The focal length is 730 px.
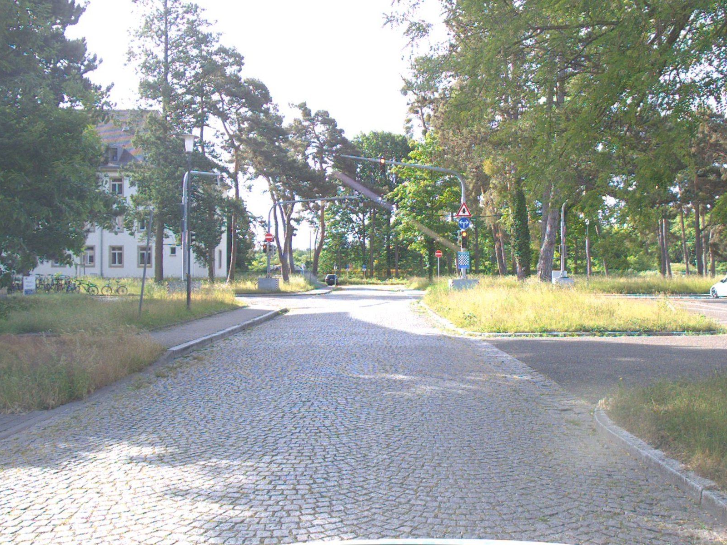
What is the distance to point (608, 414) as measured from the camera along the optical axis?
7819 millimetres

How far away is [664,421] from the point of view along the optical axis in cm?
673

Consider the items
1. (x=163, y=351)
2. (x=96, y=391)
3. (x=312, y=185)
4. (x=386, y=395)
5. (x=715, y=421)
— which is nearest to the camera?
(x=715, y=421)

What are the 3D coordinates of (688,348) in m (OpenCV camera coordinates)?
(6.34, 1.41, 14.03)

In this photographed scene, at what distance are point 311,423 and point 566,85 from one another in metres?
5.17

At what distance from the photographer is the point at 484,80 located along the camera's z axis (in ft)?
26.1

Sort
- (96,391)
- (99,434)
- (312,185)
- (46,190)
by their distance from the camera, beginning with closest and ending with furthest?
(99,434), (96,391), (46,190), (312,185)

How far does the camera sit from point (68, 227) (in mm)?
11694

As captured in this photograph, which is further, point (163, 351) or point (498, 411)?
point (163, 351)

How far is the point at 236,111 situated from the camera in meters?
61.0

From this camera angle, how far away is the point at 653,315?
19723 mm

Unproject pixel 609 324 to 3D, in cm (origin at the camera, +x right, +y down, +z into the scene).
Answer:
(637, 127, 1875)

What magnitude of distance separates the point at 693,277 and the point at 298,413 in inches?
2048

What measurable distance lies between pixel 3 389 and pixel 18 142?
4156 millimetres

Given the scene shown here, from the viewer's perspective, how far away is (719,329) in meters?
18.6

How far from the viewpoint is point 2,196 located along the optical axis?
10.7 m

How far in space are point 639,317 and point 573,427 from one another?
12594 millimetres

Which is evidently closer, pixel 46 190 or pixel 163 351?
pixel 46 190

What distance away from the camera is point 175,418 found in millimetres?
8013

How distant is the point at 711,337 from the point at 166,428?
13.8m

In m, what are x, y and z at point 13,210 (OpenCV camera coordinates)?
(-4.91, -0.83, 10.56)

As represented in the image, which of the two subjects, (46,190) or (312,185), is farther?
(312,185)

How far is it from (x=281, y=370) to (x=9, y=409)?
3871 millimetres
